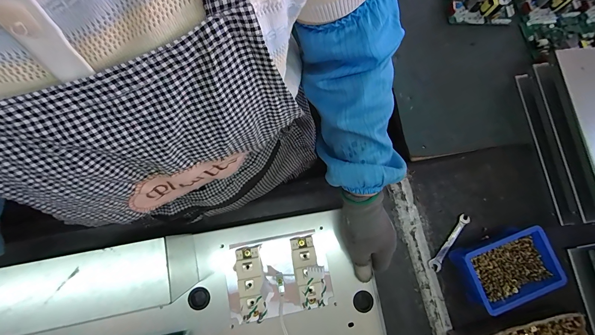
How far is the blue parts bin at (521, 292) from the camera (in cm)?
47.4
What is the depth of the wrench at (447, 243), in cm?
50.1
